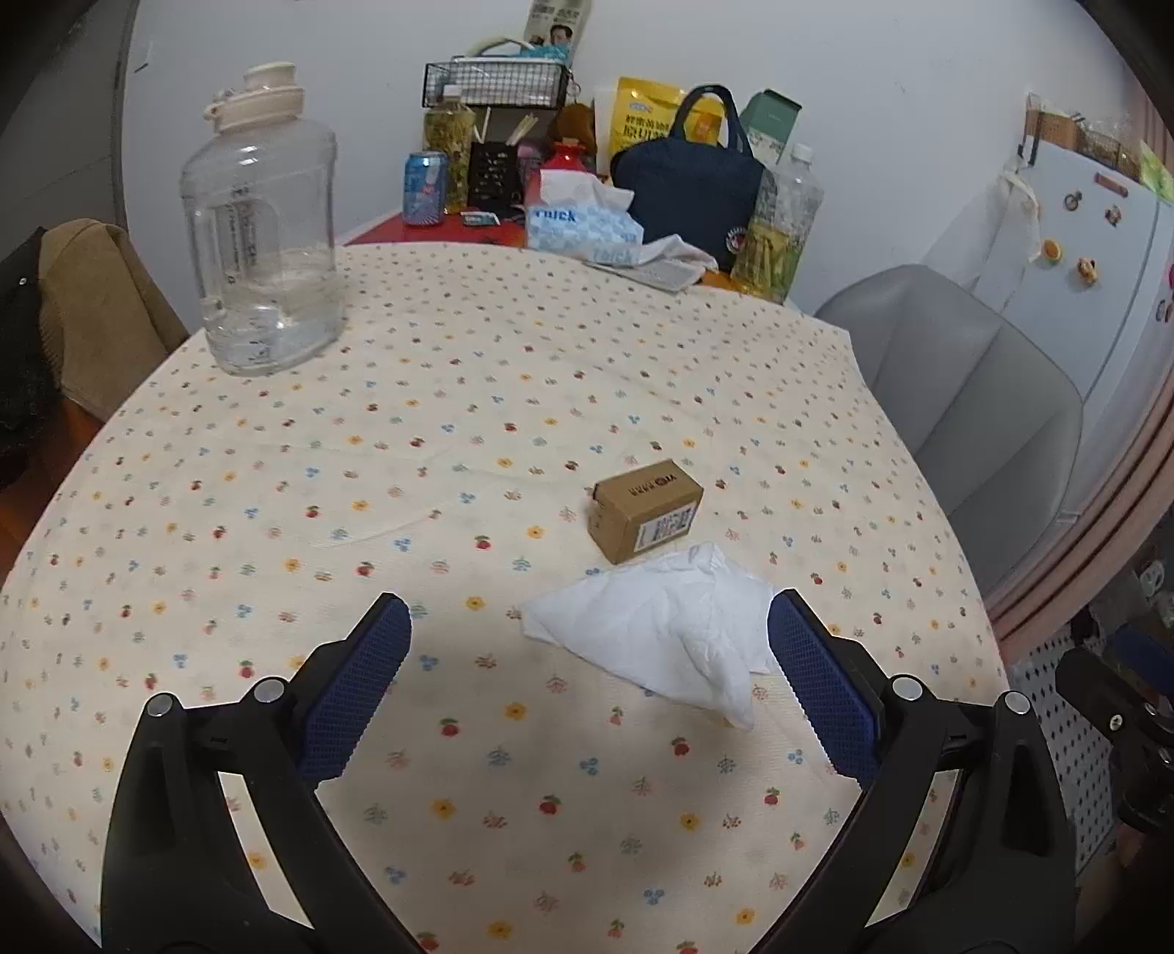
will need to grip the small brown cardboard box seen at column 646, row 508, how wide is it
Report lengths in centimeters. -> 3.7 centimeters
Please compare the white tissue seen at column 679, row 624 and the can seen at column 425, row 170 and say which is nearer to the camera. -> The white tissue
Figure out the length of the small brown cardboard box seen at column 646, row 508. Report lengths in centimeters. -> 5.5 centimeters
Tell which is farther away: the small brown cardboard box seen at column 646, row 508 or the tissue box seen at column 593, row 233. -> The tissue box
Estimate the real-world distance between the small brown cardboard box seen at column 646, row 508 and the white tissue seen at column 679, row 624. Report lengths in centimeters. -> 5.2 centimeters
